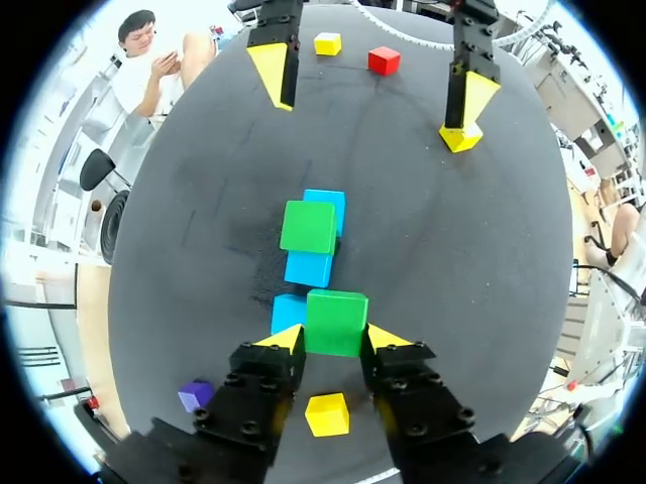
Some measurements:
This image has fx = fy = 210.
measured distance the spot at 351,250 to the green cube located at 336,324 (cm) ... 9
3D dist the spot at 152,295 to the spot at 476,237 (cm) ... 37
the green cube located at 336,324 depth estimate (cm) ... 10
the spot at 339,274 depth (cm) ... 18
